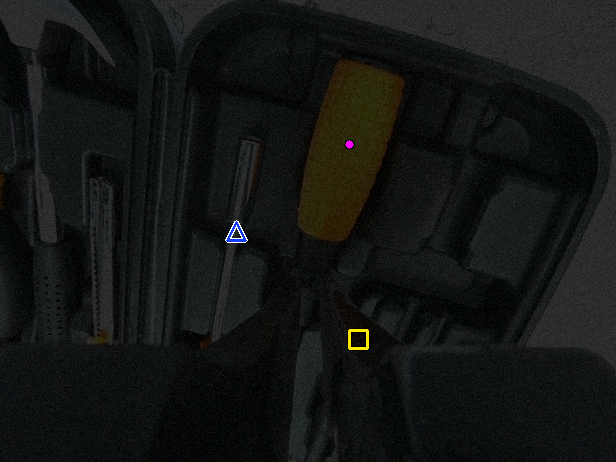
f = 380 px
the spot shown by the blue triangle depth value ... 6 in.
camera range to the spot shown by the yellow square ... 3 in.
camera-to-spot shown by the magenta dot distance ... 5 in.
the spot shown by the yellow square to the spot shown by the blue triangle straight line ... 3 in.
